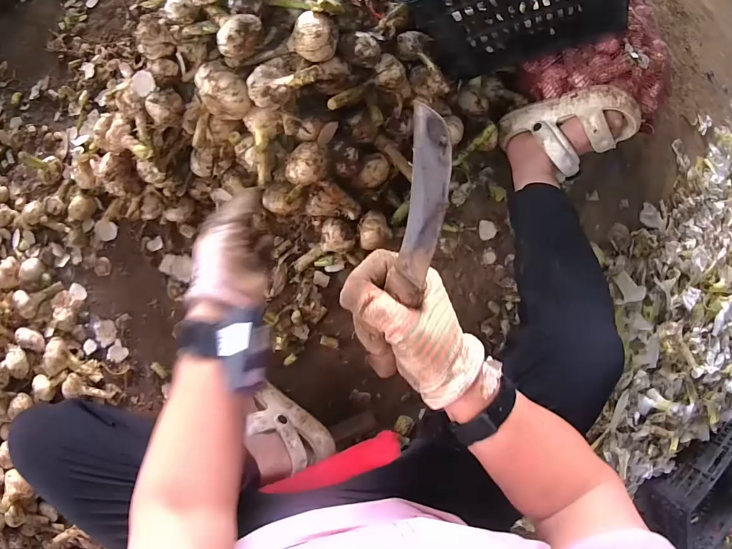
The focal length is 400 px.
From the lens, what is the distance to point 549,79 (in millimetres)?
499

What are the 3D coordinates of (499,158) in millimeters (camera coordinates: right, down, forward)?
(245, -201, 658)

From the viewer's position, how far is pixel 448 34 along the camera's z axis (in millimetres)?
425

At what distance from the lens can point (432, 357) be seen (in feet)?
0.878

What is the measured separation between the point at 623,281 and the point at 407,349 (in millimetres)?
589

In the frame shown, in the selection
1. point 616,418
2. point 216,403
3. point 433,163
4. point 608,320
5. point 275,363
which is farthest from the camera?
point 616,418

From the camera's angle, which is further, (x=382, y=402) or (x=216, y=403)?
(x=382, y=402)

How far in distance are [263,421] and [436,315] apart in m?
0.372

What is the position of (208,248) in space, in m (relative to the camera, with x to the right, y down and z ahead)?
(-0.144, -0.023, 0.342)

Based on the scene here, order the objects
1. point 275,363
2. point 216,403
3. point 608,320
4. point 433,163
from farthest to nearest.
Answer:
point 275,363 > point 608,320 > point 216,403 > point 433,163

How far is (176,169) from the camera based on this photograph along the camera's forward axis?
1.587 feet

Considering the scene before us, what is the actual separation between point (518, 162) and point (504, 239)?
0.455 ft

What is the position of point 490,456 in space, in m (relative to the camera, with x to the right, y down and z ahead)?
(0.110, 0.153, 0.297)

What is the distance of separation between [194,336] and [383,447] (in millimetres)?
304

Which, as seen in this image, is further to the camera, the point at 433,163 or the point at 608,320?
the point at 608,320

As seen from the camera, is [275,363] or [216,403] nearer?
[216,403]

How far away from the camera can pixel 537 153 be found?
1.752ft

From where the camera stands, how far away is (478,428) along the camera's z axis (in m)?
0.289

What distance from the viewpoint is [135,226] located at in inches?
22.42

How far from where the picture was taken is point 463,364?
0.277 meters

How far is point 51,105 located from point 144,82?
0.358 meters

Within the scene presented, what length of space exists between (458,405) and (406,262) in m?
0.123

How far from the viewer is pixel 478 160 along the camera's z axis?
637mm
